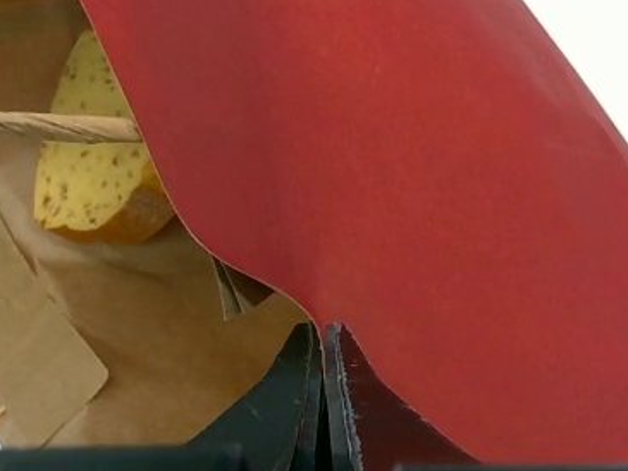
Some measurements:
Between the point at (238, 440) and the point at (627, 48), the lens is nearest to the point at (238, 440).
The actual distance between the point at (627, 48) and the point at (264, 458) is close to forty-three centimetres.
Between the point at (599, 66) and the point at (264, 458), the lens is nearest to the point at (264, 458).
The depth of the point at (315, 468) is seven centimetres.
The Euclidean distance from the point at (238, 440) to the point at (599, 66) measures forty-one centimetres.
